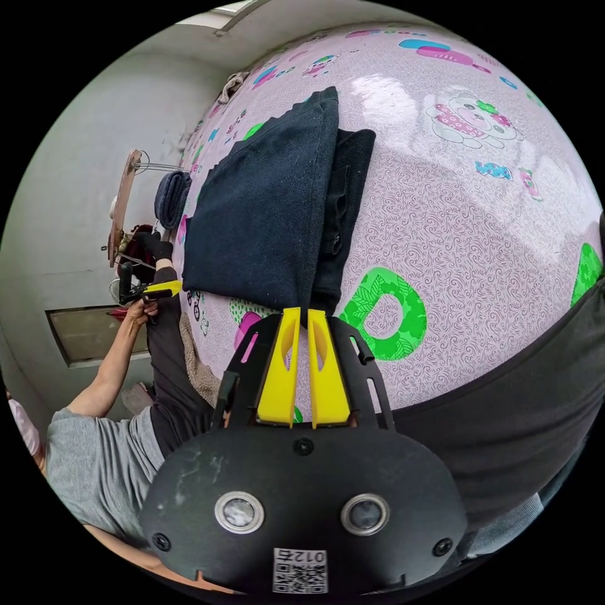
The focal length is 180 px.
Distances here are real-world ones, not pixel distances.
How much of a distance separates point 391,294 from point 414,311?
58 millimetres

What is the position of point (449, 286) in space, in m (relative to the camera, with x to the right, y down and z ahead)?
(0.278, -0.044, 0.260)

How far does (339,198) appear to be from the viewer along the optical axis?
33.9 centimetres

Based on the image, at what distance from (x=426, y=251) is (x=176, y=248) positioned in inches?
73.49

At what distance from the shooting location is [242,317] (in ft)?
2.220

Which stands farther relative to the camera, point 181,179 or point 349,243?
point 181,179

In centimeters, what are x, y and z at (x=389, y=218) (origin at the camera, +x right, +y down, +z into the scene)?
(19.4, -19.4, 32.3)

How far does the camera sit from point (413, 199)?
28.5cm

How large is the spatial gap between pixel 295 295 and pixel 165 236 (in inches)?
81.93

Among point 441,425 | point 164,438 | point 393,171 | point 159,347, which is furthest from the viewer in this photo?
point 159,347

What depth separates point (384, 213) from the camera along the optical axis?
1.077ft

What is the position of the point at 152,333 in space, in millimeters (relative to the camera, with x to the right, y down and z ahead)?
(-987, 153, 957)

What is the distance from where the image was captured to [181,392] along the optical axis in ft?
2.593

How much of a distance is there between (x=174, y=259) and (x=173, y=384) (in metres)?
1.180

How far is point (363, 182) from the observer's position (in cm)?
33.9

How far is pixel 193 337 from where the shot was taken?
1.074 metres

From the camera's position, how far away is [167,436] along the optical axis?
517 mm

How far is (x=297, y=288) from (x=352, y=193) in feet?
0.839

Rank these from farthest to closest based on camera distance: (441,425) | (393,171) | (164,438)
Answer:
(164,438) > (393,171) > (441,425)

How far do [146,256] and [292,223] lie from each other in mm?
2583

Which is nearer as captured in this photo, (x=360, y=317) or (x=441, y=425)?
(x=441, y=425)

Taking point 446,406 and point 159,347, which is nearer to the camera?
point 446,406

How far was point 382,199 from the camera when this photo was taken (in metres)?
0.325
